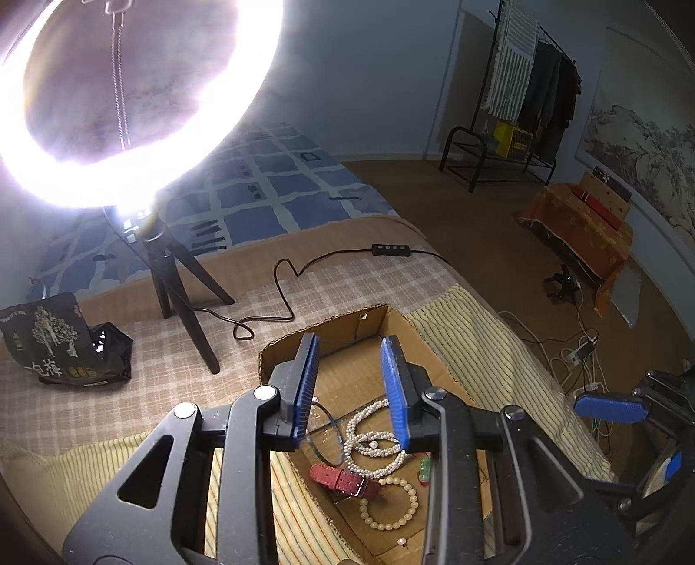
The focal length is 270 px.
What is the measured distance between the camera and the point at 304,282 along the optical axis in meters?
0.410

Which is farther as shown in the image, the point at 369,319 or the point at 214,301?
the point at 214,301

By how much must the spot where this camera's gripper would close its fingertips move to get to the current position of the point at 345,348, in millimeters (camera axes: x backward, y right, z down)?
(-197, -4, 58)

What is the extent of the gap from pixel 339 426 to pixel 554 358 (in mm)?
882

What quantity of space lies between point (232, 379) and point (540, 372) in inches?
17.71

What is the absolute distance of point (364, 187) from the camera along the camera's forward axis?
0.708m

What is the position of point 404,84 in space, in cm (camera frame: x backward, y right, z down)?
(-144.1, 37.3, -126.3)

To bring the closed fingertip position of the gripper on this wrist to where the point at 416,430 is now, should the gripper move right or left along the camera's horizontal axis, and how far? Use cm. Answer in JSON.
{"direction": "right", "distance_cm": 1.9}

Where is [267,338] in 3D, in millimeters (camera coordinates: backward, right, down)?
(-332, -105, 84)

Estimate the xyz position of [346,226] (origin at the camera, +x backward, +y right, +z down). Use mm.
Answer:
(-532, -3, -95)

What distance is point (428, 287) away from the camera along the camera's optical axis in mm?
431

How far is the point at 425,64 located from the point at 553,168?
1.802 meters

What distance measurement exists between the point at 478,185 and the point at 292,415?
201.0 cm

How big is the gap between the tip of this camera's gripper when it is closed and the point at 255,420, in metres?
0.071

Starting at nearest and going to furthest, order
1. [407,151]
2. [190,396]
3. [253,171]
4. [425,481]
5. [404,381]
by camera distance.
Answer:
[404,381], [425,481], [190,396], [253,171], [407,151]

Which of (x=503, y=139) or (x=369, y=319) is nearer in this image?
(x=369, y=319)

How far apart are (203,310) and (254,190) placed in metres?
0.404

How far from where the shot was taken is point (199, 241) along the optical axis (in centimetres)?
47.6

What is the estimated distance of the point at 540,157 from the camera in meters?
1.824

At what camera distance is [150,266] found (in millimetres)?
218

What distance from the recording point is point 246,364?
0.987 feet

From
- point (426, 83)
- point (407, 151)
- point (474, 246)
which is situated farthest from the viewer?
point (407, 151)

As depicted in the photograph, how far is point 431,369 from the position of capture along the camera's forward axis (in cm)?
27.6

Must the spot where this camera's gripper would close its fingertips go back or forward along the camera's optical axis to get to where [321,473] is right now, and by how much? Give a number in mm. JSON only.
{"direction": "forward", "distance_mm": 51}

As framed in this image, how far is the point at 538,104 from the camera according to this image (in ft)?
4.364

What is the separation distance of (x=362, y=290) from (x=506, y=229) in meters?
1.297
